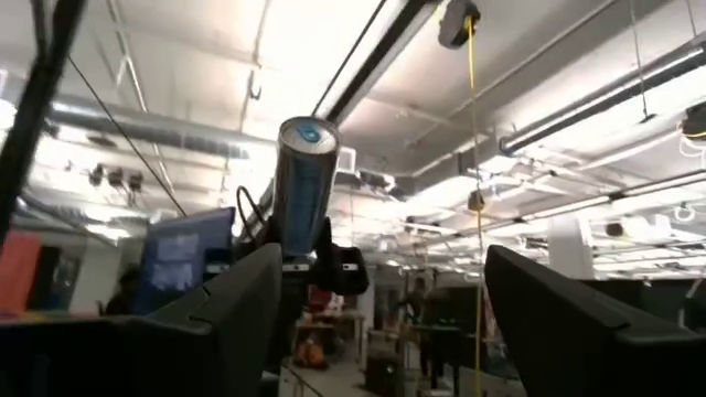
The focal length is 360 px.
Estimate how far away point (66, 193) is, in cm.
431.1
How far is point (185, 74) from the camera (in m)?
2.998
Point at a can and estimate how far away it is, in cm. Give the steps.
Location: (310, 200)
Edge pixels: (274, 184), (331, 189)
Apparent size = √((331 − 274)² + (189 − 184)²) = 57 px
Actual size ≈ 5.2 cm
Distance from the camera = focal length × actual size / apparent size = 360 × 5.2 / 57 = 32.8 cm
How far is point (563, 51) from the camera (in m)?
2.405
